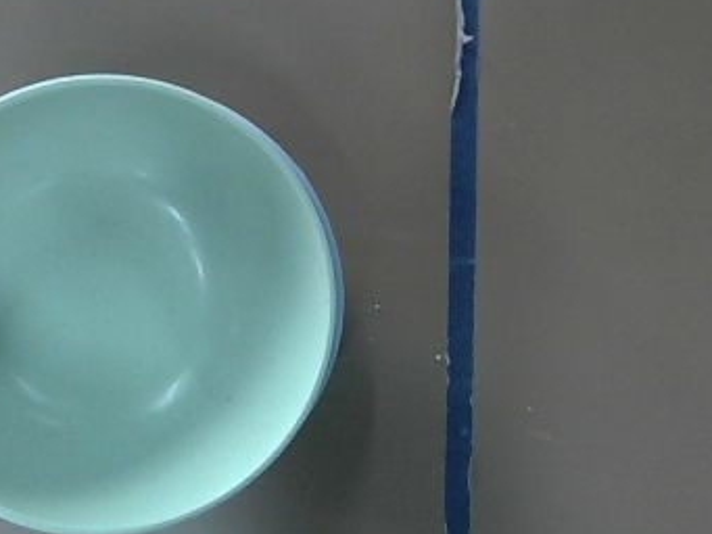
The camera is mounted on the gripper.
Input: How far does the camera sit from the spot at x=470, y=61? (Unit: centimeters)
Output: 35.1 cm
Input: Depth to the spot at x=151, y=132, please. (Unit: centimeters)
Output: 30.0 cm
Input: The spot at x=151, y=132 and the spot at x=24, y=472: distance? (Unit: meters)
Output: 0.113 m
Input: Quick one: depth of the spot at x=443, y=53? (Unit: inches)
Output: 13.8 in
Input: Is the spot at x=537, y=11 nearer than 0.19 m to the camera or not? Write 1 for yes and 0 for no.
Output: 0
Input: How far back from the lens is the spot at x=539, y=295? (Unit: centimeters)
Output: 36.3 cm
